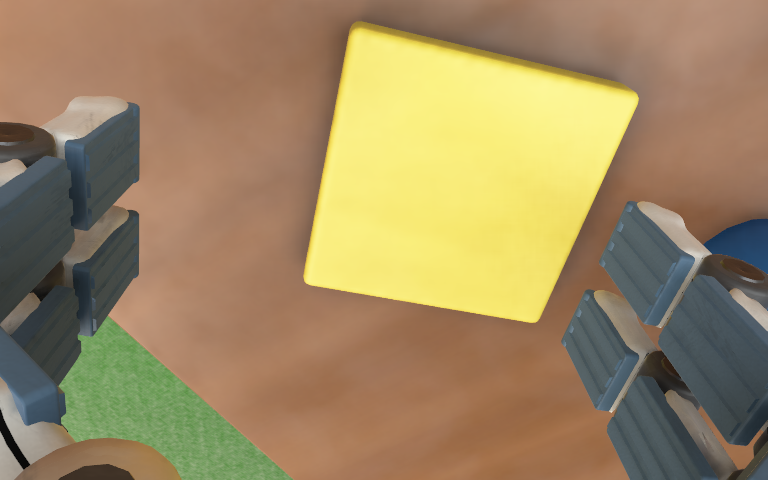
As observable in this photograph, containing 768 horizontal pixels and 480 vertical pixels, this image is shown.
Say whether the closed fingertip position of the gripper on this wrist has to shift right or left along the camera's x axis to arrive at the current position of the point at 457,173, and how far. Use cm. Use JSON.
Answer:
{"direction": "right", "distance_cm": 2.5}

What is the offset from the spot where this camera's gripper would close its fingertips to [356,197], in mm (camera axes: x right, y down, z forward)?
(-7, -13, 35)

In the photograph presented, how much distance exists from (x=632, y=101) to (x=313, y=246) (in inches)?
4.35

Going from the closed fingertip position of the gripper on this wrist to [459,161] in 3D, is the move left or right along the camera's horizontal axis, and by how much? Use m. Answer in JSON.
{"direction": "right", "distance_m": 0.026}

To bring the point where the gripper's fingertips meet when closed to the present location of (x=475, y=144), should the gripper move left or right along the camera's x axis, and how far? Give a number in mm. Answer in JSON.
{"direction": "right", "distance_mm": 30}

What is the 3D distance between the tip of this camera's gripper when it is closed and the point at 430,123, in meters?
0.04

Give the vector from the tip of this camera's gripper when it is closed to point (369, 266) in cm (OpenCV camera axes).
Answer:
(-0.3, 1.0, 4.9)

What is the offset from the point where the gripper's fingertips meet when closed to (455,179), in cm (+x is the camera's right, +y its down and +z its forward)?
(2.5, -1.8, 3.3)

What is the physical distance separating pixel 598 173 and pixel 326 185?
0.09m

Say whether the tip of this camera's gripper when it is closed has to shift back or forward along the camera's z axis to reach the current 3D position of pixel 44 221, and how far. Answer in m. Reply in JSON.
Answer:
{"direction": "back", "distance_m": 0.053}

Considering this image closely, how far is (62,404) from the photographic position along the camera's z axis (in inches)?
2.39

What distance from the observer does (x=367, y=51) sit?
6.35 inches

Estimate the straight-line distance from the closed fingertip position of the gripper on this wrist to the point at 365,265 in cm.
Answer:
5.0

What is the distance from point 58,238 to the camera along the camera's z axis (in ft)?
0.34

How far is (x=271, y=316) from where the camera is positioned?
22.6cm

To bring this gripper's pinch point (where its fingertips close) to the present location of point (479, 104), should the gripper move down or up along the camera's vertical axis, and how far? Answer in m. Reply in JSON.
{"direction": "up", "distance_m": 0.040}

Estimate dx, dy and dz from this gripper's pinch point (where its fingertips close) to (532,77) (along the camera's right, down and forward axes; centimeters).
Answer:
(4.5, -4.7, 1.7)

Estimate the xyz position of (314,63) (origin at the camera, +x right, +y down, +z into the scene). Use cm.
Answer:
(-2.2, -5.5, 17.7)

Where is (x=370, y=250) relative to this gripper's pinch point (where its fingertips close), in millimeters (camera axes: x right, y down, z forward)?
(-3, 5, 45)

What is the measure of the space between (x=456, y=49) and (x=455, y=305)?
9.0 cm
